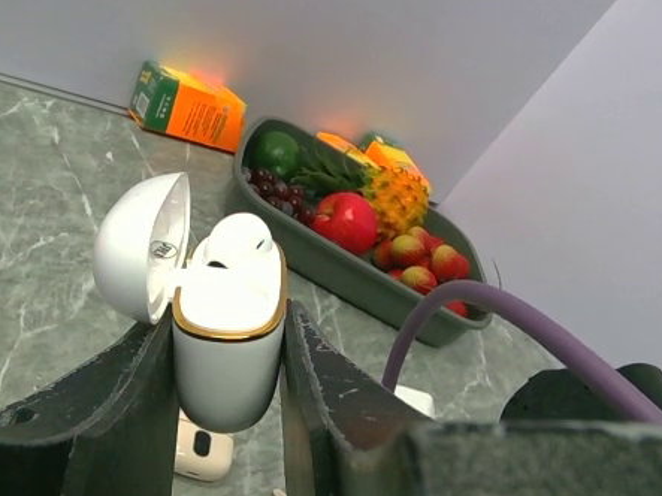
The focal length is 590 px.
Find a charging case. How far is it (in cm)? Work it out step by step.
Position in the image: (226, 293)
Opposite edges: (131, 188), (274, 387)
Span in the image = √((274 - 131)² + (387 - 188)²) = 245 px
Actual span ≈ 5.4 cm
Depth = focal length × actual span / span in the image = 590 × 5.4 / 245 = 13.0 cm
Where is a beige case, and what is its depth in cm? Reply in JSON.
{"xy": [203, 460], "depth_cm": 38.9}
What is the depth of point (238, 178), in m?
0.617
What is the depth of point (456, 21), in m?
0.826
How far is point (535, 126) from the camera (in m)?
0.936
